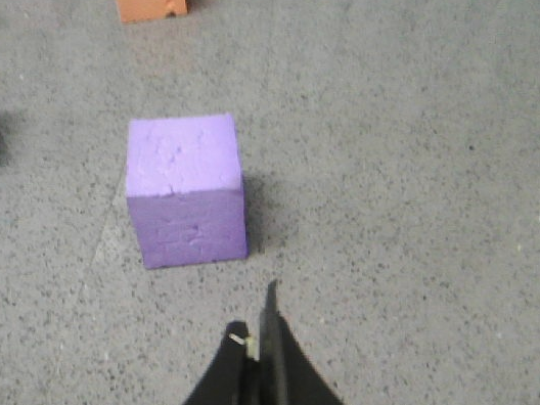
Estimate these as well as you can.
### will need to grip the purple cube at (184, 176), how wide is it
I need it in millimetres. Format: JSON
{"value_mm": 56}

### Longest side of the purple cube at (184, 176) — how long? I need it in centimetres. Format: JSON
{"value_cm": 8.1}

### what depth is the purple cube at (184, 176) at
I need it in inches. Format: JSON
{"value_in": 10.0}

